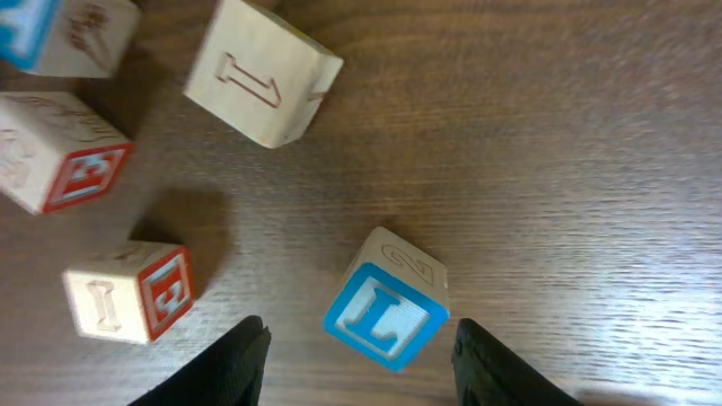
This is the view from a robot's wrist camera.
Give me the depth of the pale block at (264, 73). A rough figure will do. 10 cm
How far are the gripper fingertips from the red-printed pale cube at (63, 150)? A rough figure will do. 11 cm
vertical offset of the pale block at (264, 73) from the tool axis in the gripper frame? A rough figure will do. up: 6 cm
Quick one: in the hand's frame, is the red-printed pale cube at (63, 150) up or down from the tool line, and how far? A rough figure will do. up: 4 cm
